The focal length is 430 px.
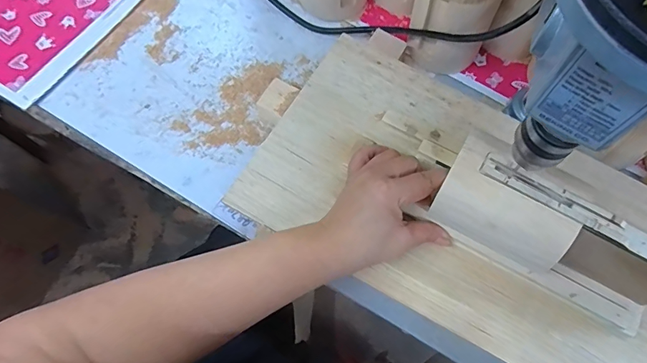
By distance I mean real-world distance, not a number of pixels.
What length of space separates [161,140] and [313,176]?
16.2 centimetres

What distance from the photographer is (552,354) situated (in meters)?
0.325

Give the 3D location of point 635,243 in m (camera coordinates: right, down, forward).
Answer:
(0.215, 0.042, 0.273)

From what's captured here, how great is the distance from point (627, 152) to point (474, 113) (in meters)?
0.151

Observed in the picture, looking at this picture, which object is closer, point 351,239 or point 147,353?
point 147,353

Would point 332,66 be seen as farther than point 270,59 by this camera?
No

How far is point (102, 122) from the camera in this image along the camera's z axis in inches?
18.20

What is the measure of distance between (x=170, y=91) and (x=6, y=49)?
0.169 metres

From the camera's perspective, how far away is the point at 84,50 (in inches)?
19.27

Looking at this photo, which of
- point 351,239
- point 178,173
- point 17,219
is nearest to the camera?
point 351,239

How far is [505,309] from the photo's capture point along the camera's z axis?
1.120ft

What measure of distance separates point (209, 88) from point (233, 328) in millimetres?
261

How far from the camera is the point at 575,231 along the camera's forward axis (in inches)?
10.97

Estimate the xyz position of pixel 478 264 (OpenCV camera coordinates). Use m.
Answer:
(0.133, 0.071, 0.352)

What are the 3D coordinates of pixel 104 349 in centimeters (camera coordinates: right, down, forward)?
(-13.0, 10.2, 27.0)

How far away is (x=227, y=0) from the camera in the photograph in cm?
51.7

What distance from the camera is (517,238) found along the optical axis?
294 mm

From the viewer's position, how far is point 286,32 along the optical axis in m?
0.498

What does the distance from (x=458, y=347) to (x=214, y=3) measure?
0.443m

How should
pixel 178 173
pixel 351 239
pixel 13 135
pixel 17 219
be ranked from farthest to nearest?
pixel 13 135 > pixel 17 219 > pixel 178 173 > pixel 351 239

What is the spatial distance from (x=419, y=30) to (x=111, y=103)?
0.319 meters

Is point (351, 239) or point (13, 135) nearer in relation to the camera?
point (351, 239)

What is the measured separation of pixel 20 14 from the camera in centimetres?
50.8
